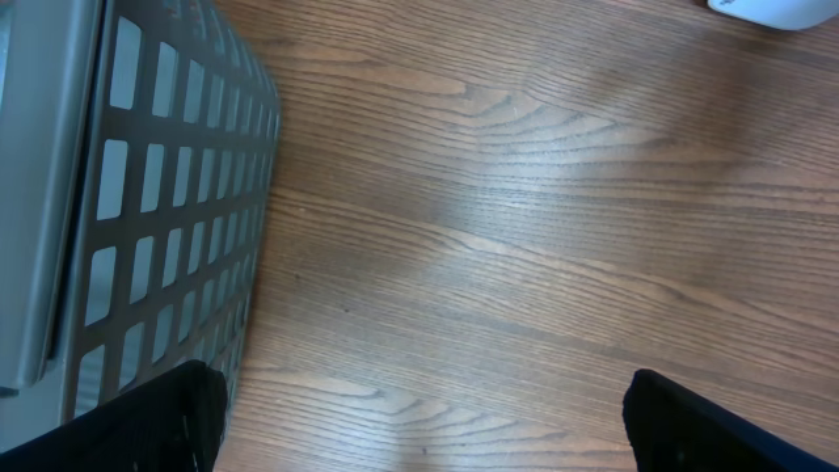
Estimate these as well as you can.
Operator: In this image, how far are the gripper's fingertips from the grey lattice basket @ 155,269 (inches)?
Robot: 5 in.
